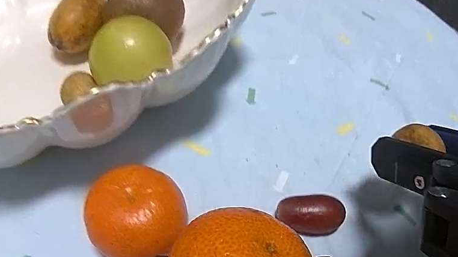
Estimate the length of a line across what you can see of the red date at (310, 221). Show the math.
True span ≈ 2.0 cm
Endpoints: (310, 194), (310, 236)
Span in the image = 236 − 194 = 42 px
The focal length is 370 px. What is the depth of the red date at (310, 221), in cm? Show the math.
Distance = focal length × true span ÷ span in the image = 370 × 2.0 ÷ 42 = 17.6 cm
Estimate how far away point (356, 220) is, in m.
0.183
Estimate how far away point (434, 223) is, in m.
0.093
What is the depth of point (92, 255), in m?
0.159
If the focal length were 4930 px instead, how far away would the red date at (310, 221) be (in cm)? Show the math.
Distance = focal length × true span ÷ span in the image = 4930 × 2.0 ÷ 42 = 234.8 cm
